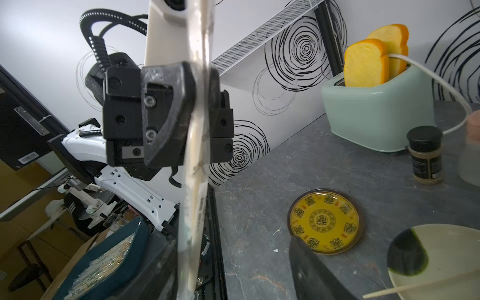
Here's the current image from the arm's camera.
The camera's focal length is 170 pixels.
Query: what is distance of the spice jar at 424,136 to the camera
Roughly is fine.
Result: 28cm
Query: Estimate the distance from the fingertips to the yellow plate at 325,221. Roughly is fine.
Result: 35cm
